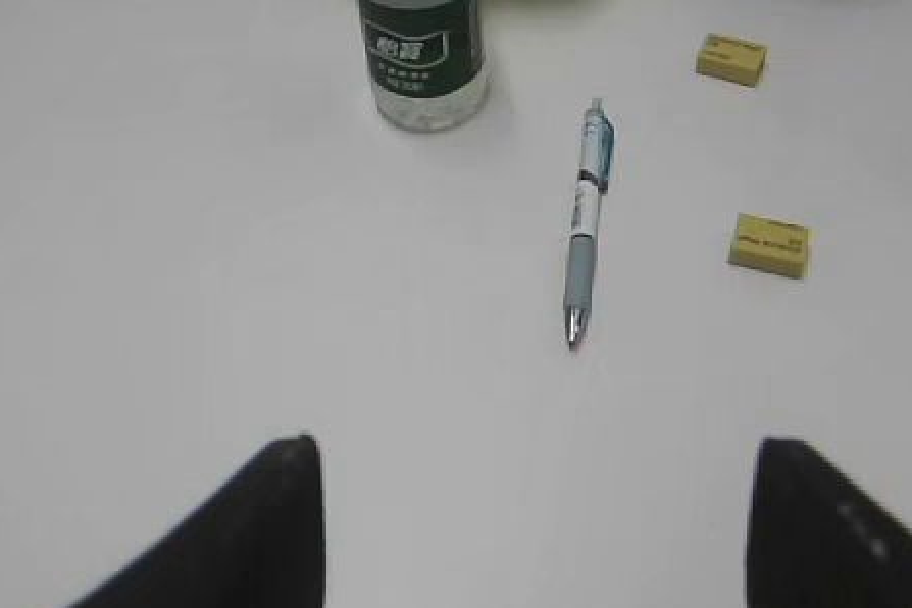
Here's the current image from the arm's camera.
Q: How far is it, along the gripper's heading, from the fingertips to the blue pen near (584,223), in cm? Tell me briefly.
A: Approx. 32 cm.
